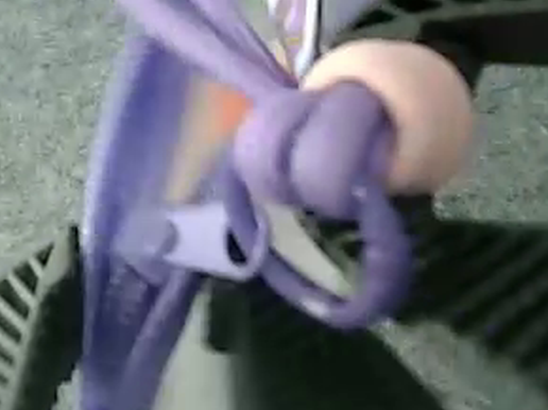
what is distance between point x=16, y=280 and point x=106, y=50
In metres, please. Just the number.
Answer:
0.297
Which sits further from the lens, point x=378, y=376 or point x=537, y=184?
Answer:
point x=537, y=184
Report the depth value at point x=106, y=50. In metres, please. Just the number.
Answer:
0.395
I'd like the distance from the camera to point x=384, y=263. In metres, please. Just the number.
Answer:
0.091
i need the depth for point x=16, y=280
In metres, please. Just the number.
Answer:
0.114
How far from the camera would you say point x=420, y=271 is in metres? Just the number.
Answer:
0.098
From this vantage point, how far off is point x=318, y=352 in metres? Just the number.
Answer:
0.104
